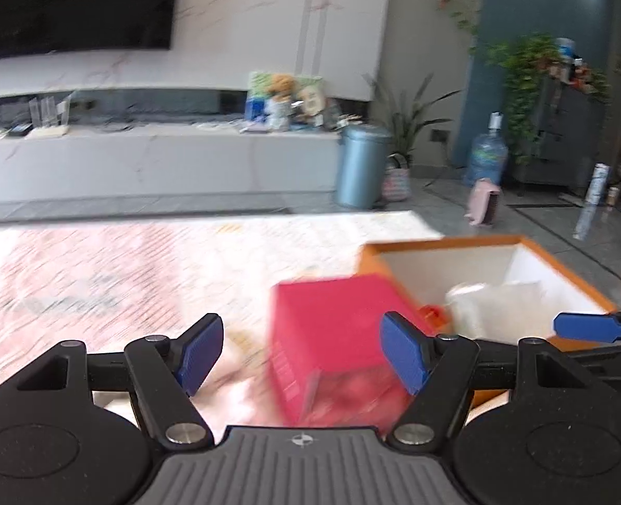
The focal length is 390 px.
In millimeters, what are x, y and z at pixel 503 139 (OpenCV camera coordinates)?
(1433, -817, 2543)

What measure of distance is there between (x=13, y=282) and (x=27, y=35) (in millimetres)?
1561

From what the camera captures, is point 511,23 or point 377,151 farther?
point 511,23

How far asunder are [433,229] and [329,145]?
0.668 m

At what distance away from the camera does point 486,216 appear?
6.236 ft

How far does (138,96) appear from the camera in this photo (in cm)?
168.3

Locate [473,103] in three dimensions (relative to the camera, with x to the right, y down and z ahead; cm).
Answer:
(113.1, -100.7, 237.6)

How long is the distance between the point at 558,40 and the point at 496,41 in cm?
79.7

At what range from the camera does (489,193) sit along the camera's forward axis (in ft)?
6.017

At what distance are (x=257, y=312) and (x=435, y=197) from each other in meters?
1.996

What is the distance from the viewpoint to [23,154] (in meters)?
1.359

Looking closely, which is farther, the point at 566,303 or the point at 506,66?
the point at 506,66

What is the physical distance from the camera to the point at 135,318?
1.409 ft

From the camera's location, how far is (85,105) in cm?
158.8

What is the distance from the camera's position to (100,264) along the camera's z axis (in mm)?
508

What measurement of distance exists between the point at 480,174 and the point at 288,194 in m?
1.398

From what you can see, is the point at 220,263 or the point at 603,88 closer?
the point at 220,263

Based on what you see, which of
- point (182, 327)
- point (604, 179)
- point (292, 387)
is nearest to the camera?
point (292, 387)

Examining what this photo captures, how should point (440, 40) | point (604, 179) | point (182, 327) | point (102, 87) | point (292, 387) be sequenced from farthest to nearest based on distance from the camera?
point (604, 179)
point (440, 40)
point (102, 87)
point (182, 327)
point (292, 387)

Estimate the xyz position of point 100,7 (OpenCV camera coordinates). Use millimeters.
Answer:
(-945, -1084, 1304)

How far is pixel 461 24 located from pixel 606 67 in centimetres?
216.7

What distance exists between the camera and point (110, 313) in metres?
0.427

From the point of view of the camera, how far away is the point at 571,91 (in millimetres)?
2298
